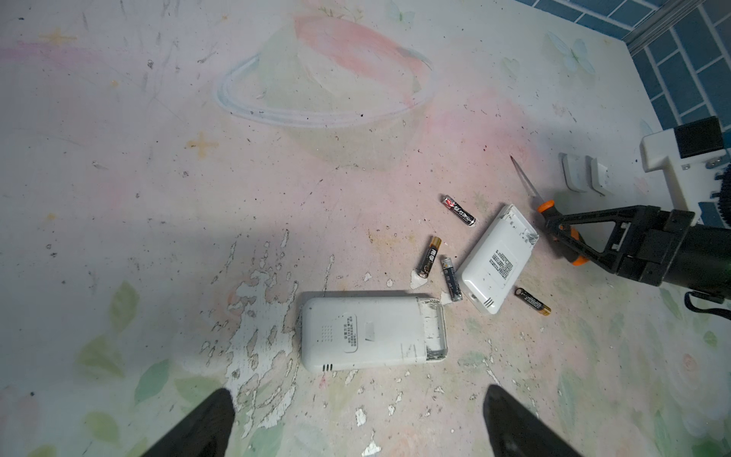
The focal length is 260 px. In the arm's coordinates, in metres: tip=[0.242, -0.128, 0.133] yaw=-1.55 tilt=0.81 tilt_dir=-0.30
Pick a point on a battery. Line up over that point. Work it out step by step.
Battery: at (430, 254)
Going straight down, the gripper lands at: (305, 364)
Offset right in the image ≈ 0.121 m
Offset up in the image ≈ 0.092 m
Image right, in the arm's axes = (cos(yaw), sin(yaw)) = (cos(-1.55), sin(-1.55)) = (0.021, -1.000)
Image up, in the arm's axes = (-sin(yaw), cos(yaw)) = (1.000, 0.021)
Move = offset right × image right + offset up × image up = 0.121 × (0.021, -1.000) + 0.092 × (1.000, 0.021) = (0.095, -0.119) m
Target = tip + move = (0.242, -0.128) + (0.095, -0.119) = (0.337, -0.247) m
Length of the move = √(0.095² + (-0.119)²) = 0.152 m
Lined up already (within 0.02 m)? 0.152 ≥ 0.02, so no
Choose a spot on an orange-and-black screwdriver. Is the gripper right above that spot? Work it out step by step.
Orange-and-black screwdriver: at (546, 208)
Going straight down, the gripper lands at: (305, 364)
Offset right in the image ≈ 0.290 m
Offset up in the image ≈ 0.159 m
Image right, in the arm's axes = (cos(yaw), sin(yaw)) = (cos(-1.55), sin(-1.55)) = (0.021, -1.000)
Image up, in the arm's axes = (-sin(yaw), cos(yaw)) = (1.000, 0.021)
Move = offset right × image right + offset up × image up = 0.290 × (0.021, -1.000) + 0.159 × (1.000, 0.021) = (0.165, -0.287) m
Target = tip + move = (0.242, -0.128) + (0.165, -0.287) = (0.407, -0.415) m
Length of the move = √(0.165² + (-0.287)²) = 0.331 m
Lined up (within 0.02 m)? 0.331 ≥ 0.02, so no
